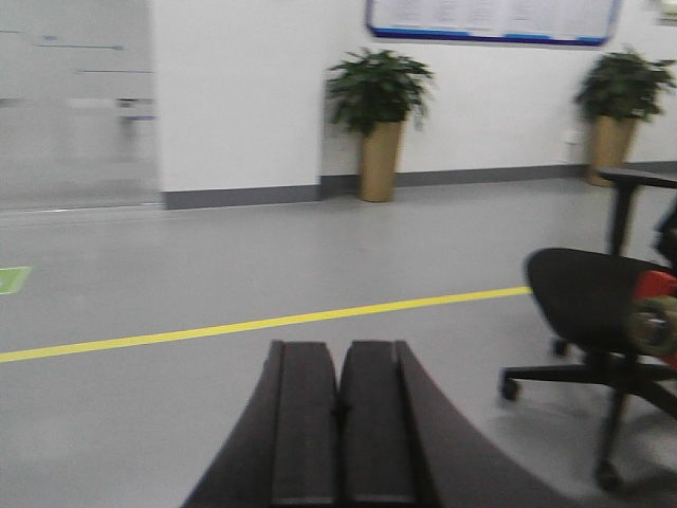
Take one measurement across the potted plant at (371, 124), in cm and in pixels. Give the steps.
Actual span: about 96.1 cm
Endpoints: (359, 193), (385, 50)
Span in pixels = sqrt((385 - 359)^2 + (193 - 50)^2) = 145 px
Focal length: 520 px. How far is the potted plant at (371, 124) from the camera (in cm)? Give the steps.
Depth = focal length * actual span / span in pixels = 520 * 96.1 / 145 = 344.6 cm
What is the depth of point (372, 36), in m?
3.478
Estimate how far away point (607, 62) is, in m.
3.965
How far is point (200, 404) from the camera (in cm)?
153.1
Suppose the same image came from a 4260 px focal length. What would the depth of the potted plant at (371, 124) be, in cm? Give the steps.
Depth = focal length * actual span / span in pixels = 4260 * 96.1 / 145 = 2823.4 cm
